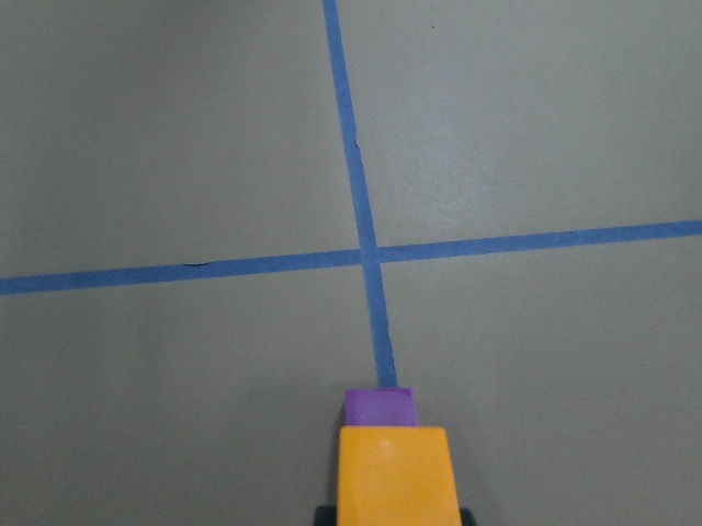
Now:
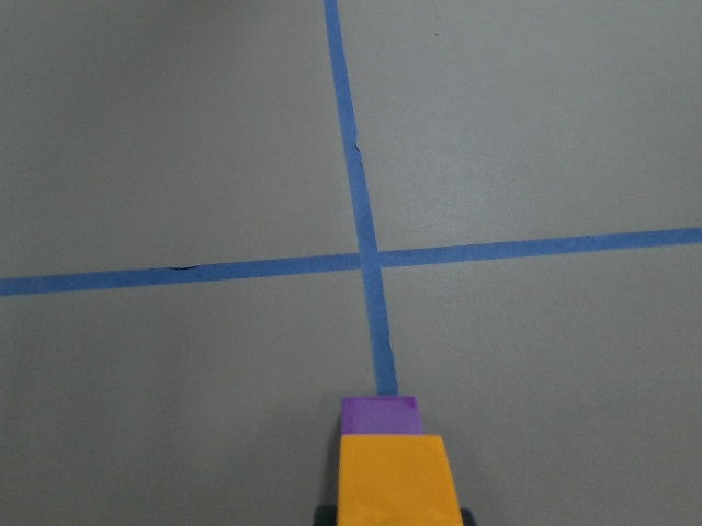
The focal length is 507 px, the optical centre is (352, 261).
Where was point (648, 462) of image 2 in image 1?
[618, 439]
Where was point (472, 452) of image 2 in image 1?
[462, 431]
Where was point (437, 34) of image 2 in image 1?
[432, 27]
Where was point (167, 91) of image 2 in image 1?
[171, 88]
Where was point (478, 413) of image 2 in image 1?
[468, 397]
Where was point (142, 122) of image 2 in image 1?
[149, 119]
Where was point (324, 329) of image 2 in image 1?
[328, 321]
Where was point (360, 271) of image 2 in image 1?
[360, 266]
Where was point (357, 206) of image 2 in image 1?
[357, 203]
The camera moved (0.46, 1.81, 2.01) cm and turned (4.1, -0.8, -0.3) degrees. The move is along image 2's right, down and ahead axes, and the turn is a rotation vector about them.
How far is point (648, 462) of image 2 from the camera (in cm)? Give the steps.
Same point in image 1: (618, 439)
Lens distortion: small
Corrected for the turn = (618, 439) rotated by (-4.1, 0.8, 0.3) degrees = (634, 484)
Parallax in y = 484 − 462 = 22 px
Pixels from centre = 484 − 261 = 223 px
Depth = (focal length × move down − pixels from centre × move ahead) ÷ parallax = (507 × 1.81 − 223 × 2.01) ÷ 22 = (917.67 − 448.23) ÷ 22 = 469.44 ÷ 22 = 21.3 cm
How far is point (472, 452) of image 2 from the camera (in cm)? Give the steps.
Same point in image 1: (462, 431)
Lens distortion: small
Corrected for the turn = (462, 431) rotated by (-4.1, 0.8, 0.3) degrees = (472, 474)
Parallax in y = 474 − 452 = 22 px
Pixels from centre = 474 − 261 = 213 px
Depth = (focal length × move down − pixels from centre × move ahead) ÷ parallax = (507 × 1.81 − 213 × 2.01) ÷ 22 = (917.67 − 428.13) ÷ 22 = 489.54 ÷ 22 = 22.3 cm
